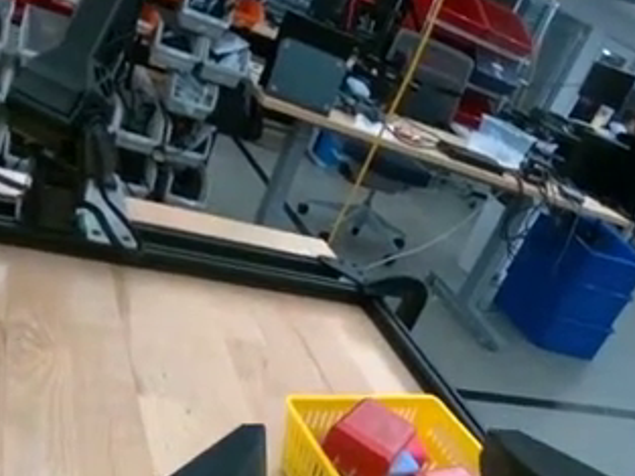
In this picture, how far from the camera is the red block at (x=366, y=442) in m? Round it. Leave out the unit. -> 0.43
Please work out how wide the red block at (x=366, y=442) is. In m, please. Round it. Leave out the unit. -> 0.04
